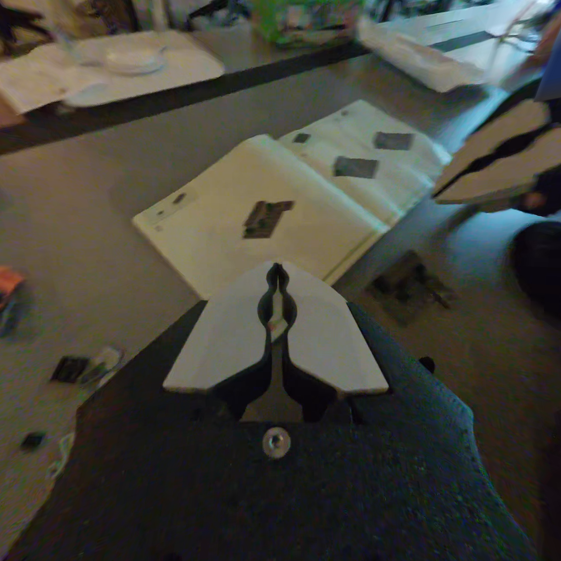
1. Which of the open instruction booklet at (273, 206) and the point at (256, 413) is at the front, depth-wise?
The point at (256, 413).
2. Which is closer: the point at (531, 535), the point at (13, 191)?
The point at (531, 535).
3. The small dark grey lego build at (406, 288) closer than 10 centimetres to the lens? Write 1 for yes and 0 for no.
0
